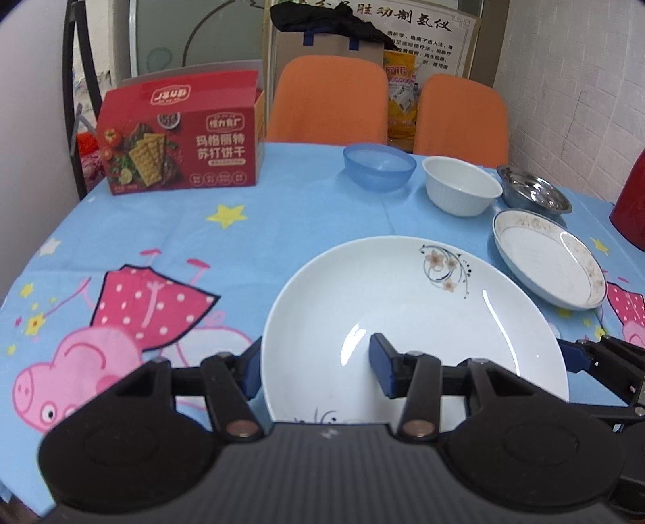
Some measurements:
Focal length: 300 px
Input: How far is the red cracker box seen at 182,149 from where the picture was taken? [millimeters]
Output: 325 mm
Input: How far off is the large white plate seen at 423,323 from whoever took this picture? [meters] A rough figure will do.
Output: 0.18 m
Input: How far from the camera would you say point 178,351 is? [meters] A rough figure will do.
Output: 0.19 m
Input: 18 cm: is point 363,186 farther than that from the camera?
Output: Yes
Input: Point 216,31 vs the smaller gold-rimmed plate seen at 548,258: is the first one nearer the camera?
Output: No
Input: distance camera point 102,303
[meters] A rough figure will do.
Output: 0.21 m
